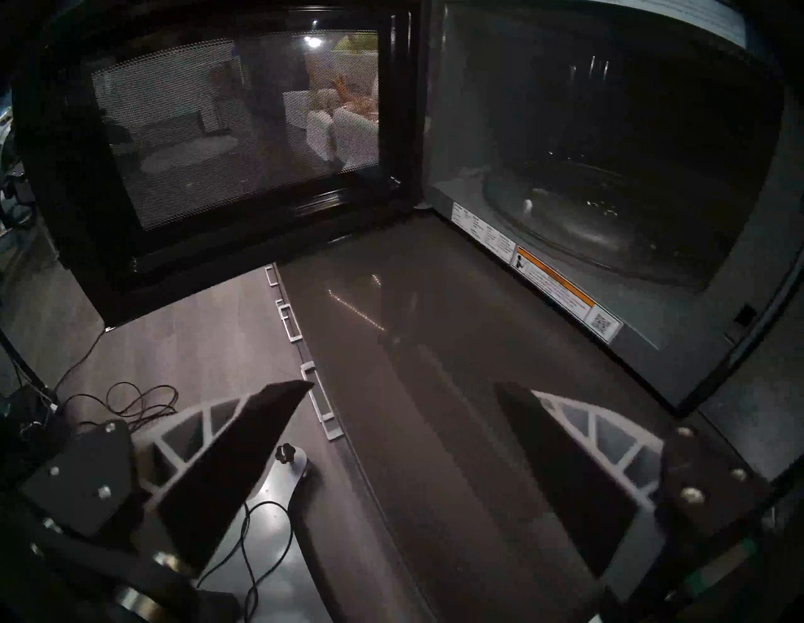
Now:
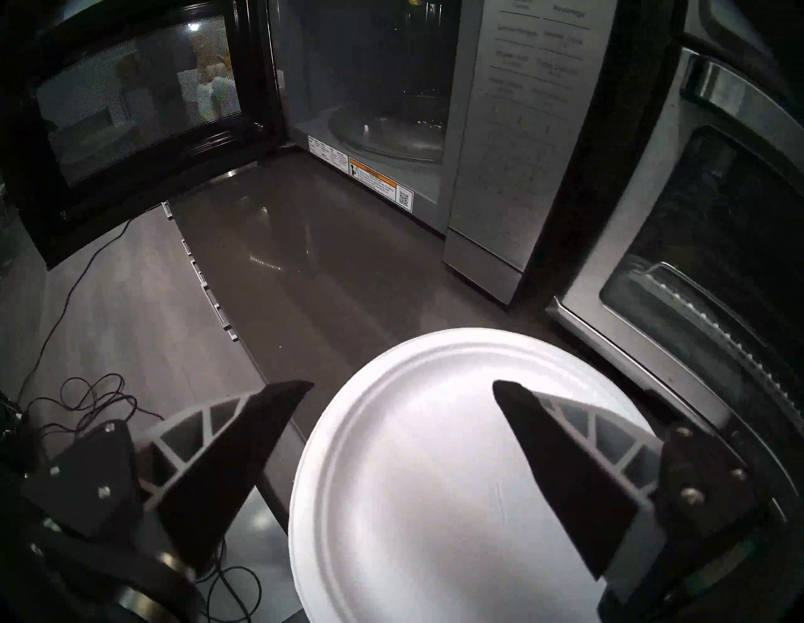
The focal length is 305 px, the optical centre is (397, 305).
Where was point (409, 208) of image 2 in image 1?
[605, 336]
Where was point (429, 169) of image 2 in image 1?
[633, 286]
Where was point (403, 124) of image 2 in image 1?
[572, 204]
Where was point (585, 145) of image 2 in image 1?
out of view
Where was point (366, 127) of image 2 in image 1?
[528, 202]
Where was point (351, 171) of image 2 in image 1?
[515, 262]
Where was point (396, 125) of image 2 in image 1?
[565, 205]
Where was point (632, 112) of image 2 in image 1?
out of view
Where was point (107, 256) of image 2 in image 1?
hidden
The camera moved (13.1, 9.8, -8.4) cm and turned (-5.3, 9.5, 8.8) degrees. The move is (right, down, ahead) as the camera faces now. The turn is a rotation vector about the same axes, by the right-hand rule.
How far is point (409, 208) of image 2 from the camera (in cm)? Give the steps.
Same point in image 1: (605, 336)
Lens distortion: too large to triangulate
Depth by eye ≈ 37.5 cm
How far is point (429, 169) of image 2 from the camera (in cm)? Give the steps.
Same point in image 1: (633, 286)
Lens distortion: too large to triangulate
Depth by eye ≈ 38.1 cm
